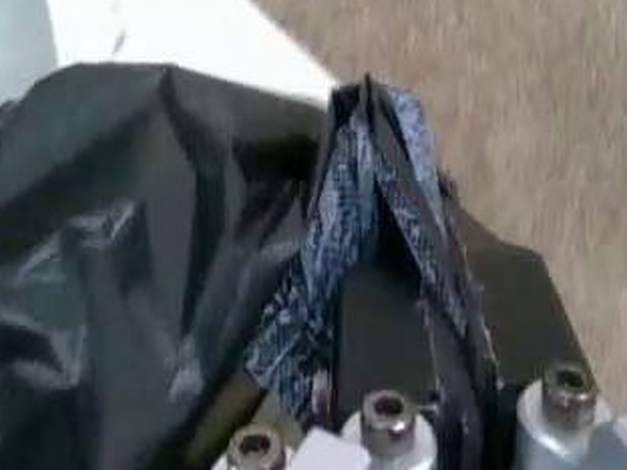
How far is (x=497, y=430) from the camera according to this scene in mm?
91

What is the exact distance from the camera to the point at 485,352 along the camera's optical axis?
0.312 feet

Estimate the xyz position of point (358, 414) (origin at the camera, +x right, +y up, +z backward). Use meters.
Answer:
(0.006, -0.018, -0.087)

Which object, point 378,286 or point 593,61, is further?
point 593,61

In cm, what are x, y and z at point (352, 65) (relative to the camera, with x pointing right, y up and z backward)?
(2.3, 7.2, -36.8)

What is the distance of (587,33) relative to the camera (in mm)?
307

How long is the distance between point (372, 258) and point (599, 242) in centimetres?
22.3

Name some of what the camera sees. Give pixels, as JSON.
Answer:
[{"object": "bunched film", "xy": [356, 231]}]

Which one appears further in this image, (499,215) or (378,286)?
(499,215)

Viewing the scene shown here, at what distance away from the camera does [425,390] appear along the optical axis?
0.09m

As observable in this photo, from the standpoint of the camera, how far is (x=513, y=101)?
323 mm

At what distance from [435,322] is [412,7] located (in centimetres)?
26.9

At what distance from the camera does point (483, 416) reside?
93mm

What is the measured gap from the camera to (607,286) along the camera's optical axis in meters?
0.30

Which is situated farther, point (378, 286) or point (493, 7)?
point (493, 7)

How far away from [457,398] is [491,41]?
263 mm

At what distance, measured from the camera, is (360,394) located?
0.09 m
